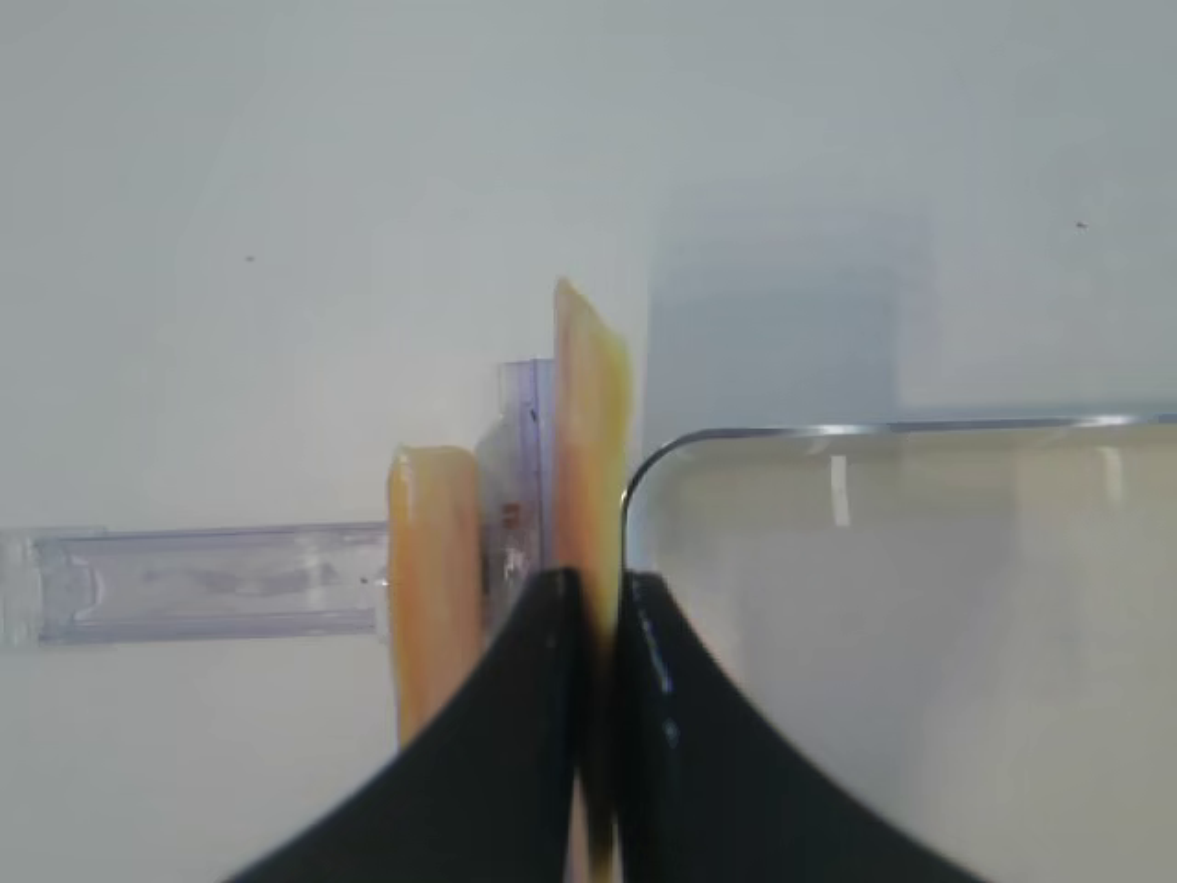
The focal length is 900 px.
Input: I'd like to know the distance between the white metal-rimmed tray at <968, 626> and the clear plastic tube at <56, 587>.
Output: 28.9cm
